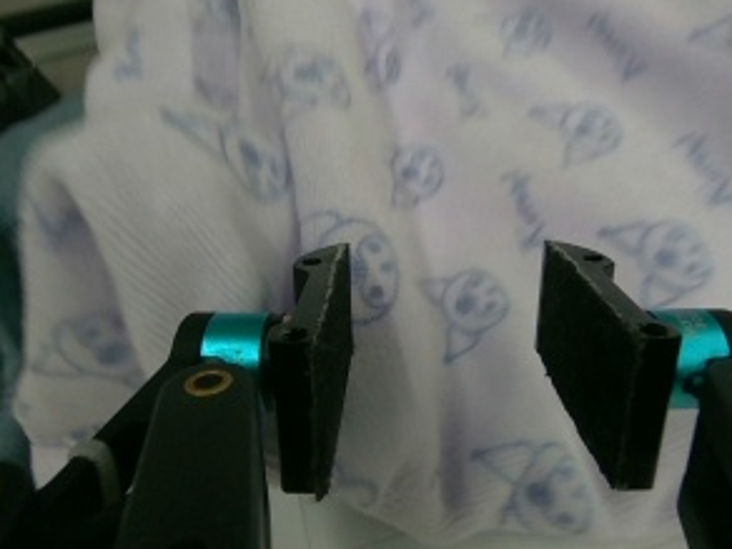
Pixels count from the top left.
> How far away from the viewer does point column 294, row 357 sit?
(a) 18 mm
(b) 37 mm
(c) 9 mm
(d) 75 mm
d
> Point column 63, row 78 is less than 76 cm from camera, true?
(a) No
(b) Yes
a
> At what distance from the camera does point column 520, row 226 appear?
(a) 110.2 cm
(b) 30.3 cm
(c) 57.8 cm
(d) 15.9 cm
d
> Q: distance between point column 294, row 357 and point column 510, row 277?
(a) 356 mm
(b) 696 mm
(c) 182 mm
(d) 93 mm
d
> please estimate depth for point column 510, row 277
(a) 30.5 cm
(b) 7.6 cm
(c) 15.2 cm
c
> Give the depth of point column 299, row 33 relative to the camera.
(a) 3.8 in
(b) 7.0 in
b
